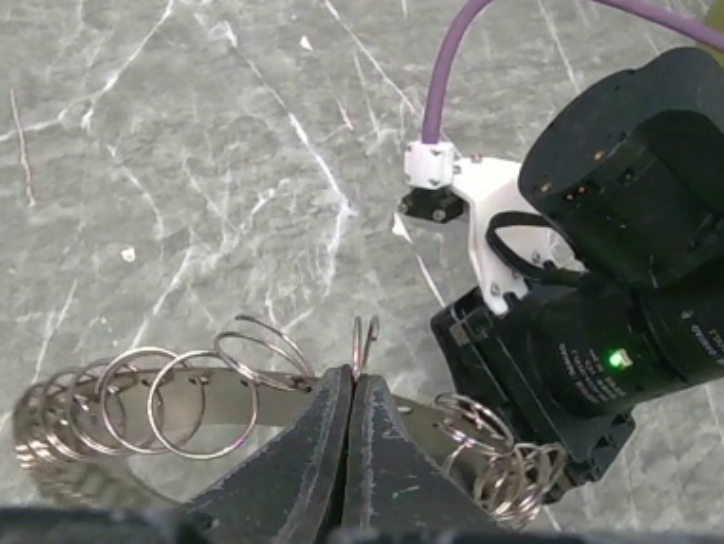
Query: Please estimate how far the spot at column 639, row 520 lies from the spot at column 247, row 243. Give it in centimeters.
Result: 28.8
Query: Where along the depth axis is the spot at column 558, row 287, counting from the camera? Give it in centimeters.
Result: 33.9
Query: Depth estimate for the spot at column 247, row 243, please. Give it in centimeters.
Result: 47.4
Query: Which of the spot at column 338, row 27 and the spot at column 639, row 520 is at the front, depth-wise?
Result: spot at column 639, row 520
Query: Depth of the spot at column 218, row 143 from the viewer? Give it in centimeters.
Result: 52.1
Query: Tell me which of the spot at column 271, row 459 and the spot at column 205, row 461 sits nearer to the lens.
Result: spot at column 271, row 459
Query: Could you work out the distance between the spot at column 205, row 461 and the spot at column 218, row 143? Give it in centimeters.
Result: 23.3
